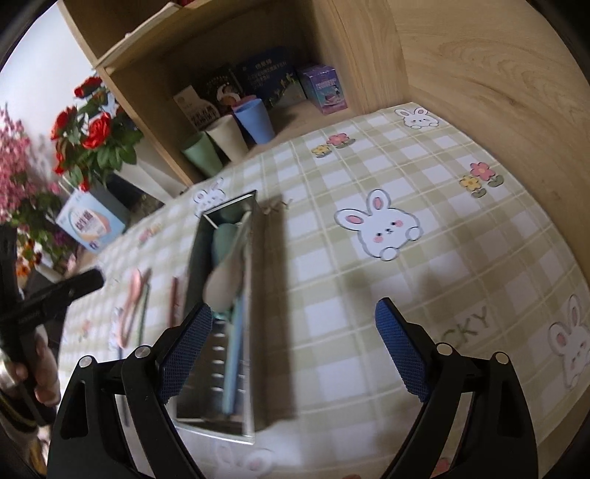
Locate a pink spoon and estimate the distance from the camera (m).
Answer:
(135, 291), 0.334 m

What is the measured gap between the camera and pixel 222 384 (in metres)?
0.202

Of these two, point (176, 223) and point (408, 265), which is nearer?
point (408, 265)

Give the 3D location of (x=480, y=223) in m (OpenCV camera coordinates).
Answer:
(0.211, -0.024, 0.189)

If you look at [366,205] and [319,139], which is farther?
[319,139]

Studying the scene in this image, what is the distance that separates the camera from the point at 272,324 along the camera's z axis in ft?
0.732

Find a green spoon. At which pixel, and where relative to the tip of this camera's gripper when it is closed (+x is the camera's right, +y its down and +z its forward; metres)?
(225, 240), offset (-0.088, -0.043, 0.163)

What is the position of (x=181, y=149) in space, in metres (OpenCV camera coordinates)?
(-0.256, -0.224, 0.456)

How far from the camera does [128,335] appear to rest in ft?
0.977

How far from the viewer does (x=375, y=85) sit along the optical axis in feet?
1.178

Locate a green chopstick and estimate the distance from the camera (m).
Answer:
(142, 317), 0.307 m

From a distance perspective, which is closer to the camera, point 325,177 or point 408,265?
point 408,265

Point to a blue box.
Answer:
[90, 221]

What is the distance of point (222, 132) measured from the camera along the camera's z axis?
455mm

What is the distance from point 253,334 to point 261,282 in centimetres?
6.6

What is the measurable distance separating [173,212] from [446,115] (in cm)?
59.3

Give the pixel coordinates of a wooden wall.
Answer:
(516, 111)

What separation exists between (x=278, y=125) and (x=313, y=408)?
612 mm

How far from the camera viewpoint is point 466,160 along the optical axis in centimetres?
24.0

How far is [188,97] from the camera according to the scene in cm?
48.1

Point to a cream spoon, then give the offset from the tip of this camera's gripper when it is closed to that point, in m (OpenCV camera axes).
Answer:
[225,280], offset (-0.073, 0.002, 0.111)

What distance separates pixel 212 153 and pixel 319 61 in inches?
15.03

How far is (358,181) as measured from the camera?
0.963 feet
